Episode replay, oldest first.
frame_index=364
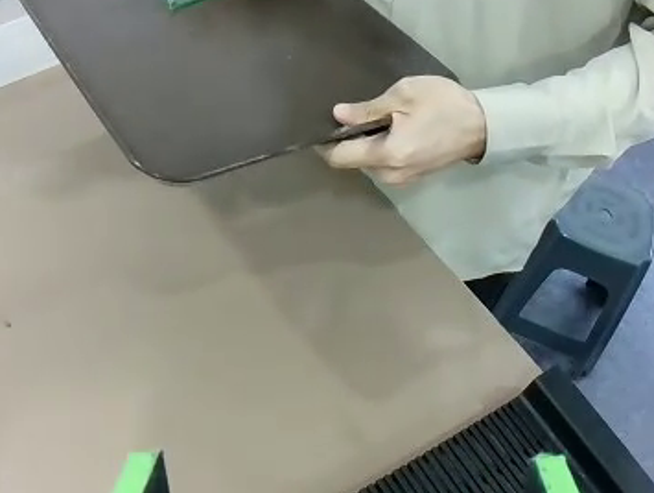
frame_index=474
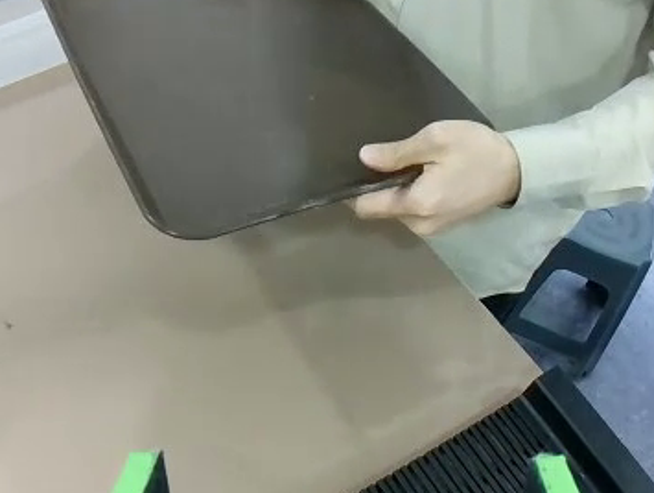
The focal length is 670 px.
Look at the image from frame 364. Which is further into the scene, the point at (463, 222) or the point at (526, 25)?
the point at (463, 222)
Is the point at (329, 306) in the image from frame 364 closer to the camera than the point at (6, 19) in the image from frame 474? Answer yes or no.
yes
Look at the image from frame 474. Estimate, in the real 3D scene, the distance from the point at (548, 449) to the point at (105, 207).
49.7 centimeters
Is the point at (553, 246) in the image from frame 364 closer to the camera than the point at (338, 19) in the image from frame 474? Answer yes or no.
no
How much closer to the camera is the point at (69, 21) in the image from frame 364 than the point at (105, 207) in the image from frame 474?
11.4 centimeters
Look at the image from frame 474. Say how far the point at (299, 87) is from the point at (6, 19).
61.0 centimeters
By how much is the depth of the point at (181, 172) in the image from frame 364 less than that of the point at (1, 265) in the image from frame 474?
14.9 centimeters
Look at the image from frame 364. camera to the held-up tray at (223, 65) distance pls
55.2 centimeters
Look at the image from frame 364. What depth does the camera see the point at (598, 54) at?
56.1 centimeters
